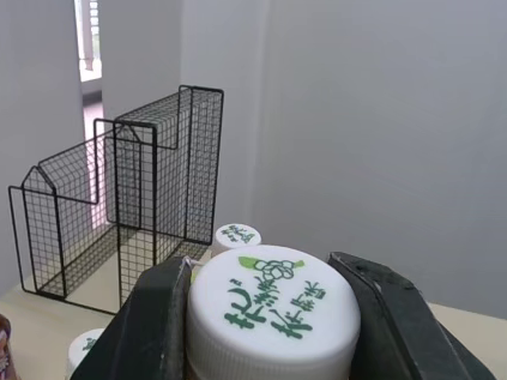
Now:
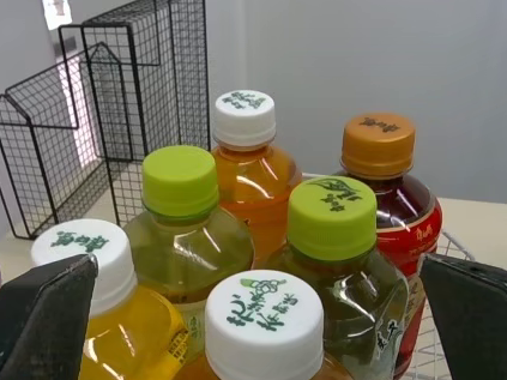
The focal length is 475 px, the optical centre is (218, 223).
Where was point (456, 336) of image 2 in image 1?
on the gripper
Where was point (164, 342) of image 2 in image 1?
out of view
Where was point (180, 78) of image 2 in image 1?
[193, 166]
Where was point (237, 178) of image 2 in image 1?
hidden
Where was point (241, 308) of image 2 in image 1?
moved
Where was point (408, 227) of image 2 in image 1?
hidden
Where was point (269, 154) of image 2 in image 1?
hidden
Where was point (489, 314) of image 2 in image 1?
on the gripper
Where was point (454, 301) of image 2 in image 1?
on the gripper
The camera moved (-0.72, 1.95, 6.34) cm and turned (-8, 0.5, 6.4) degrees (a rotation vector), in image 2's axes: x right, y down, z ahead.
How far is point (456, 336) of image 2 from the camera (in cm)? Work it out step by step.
Match in image 1: it moves with the camera, so can't triangulate
Depth ≈ 8.8 cm
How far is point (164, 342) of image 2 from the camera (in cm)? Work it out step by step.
Match in image 1: out of view, so can't triangulate
Depth ≈ 15.6 cm
